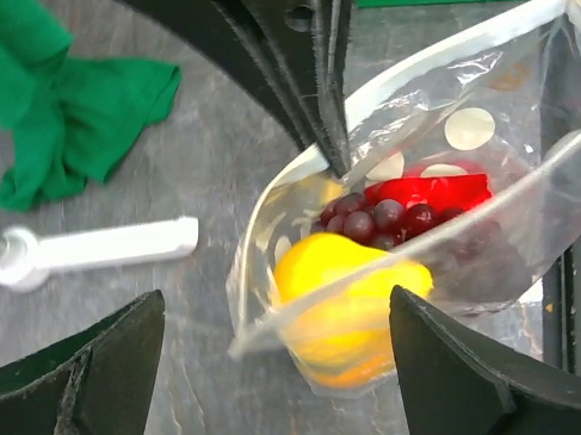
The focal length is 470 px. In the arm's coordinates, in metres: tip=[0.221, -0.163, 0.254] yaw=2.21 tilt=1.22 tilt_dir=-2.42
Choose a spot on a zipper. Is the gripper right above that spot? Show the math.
Zipper: at (453, 55)
Where the gripper would land: (350, 364)
Gap right in the picture ≈ 0.071 m
Gap up in the picture ≈ 0.113 m
Picture right, in the arm's axes = (cos(yaw), sin(yaw)) = (cos(2.21), sin(2.21)) = (-0.597, 0.803)
Picture up, in the arm's axes = (-sin(yaw), cos(yaw)) = (-0.803, -0.597)
Move = gap right * picture right + gap up * picture up = 0.071 * (-0.597, 0.803) + 0.113 * (-0.803, -0.597) = (-0.133, -0.010) m
Goal = tip + move = (0.221, -0.163) + (-0.133, -0.010) = (0.088, -0.173) m
Length of the move = sqrt((-0.133)^2 + (-0.010)^2) = 0.133 m
Lined up (within 0.02 m)? 0.133 >= 0.02, so no
